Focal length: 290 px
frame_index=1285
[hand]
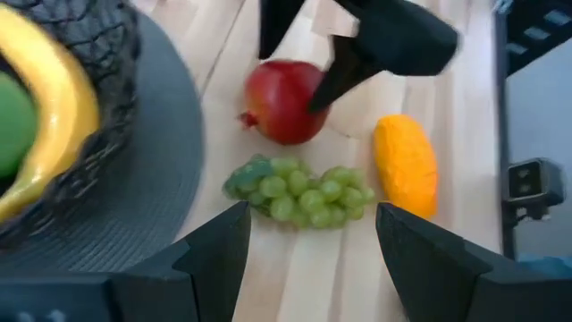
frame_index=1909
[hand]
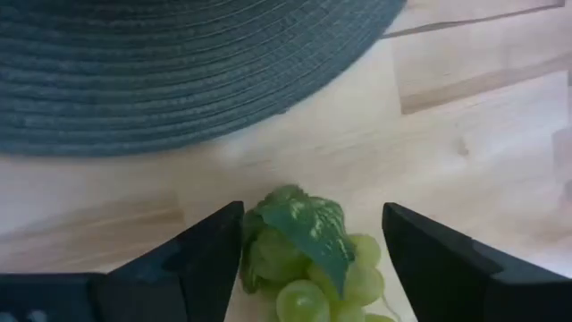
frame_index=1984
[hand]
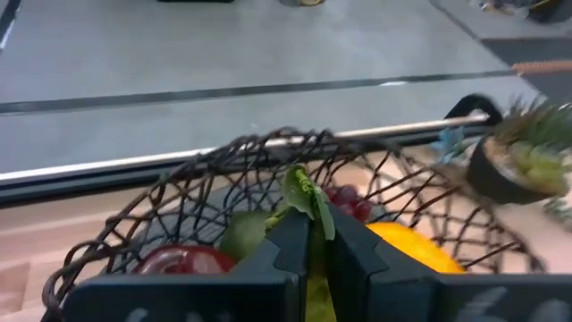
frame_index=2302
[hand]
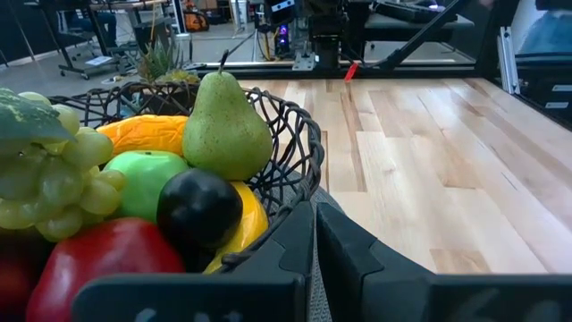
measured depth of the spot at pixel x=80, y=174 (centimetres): 16.6
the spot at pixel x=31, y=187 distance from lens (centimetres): 15.0
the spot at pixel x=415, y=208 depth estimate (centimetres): 25.9
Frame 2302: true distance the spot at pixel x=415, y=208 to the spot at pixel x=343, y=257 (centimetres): 21.5
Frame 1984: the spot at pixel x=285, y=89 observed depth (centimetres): 179.1
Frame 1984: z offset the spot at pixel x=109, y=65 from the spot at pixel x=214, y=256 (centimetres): 146.9
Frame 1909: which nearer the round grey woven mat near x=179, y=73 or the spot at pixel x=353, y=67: round grey woven mat near x=179, y=73
